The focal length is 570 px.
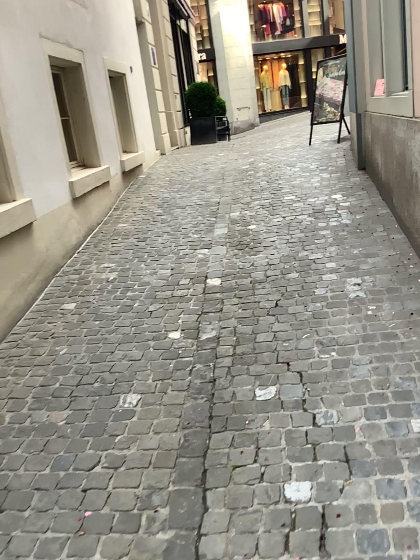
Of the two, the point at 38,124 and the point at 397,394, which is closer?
the point at 397,394

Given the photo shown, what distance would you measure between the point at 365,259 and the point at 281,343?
3.90 ft

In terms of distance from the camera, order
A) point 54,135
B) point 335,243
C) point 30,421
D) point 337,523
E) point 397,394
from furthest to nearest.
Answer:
1. point 54,135
2. point 335,243
3. point 30,421
4. point 397,394
5. point 337,523

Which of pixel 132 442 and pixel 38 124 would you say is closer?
pixel 132 442

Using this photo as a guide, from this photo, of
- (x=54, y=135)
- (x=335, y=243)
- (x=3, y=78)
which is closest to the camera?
(x=3, y=78)

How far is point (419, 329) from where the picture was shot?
287 cm

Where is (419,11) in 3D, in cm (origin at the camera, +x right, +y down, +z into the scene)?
(109, -140, 297)

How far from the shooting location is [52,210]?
461 cm

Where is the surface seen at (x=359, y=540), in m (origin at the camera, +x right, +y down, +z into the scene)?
(0.46, 0.80, 1.75)

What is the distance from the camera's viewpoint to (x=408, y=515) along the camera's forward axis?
180 centimetres

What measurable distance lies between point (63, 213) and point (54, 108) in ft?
3.07

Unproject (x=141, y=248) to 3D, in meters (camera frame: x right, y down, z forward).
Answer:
(-0.58, -0.26, 4.82)

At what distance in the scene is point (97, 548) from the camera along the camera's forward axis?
6.19 feet

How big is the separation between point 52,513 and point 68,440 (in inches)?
16.9

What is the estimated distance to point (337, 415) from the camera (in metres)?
2.35

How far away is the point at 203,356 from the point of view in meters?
3.00

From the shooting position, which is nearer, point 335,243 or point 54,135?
point 335,243

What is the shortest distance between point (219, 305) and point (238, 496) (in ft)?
5.46

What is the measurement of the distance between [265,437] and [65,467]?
2.65 ft

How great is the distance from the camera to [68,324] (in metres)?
3.56

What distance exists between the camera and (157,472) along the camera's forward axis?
7.24 feet

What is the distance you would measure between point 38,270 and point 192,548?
8.75 ft

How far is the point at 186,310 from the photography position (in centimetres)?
356
